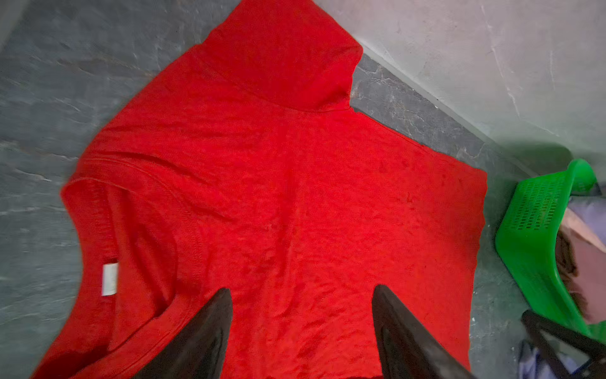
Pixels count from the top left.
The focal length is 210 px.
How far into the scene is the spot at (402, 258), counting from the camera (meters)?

0.344 m.

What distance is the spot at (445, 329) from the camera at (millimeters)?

373 mm.

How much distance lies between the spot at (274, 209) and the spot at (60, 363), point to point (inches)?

8.7 in.

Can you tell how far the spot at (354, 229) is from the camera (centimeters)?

30.9 cm.

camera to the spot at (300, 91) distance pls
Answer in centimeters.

28.7 cm.

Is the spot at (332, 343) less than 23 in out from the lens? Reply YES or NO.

YES.

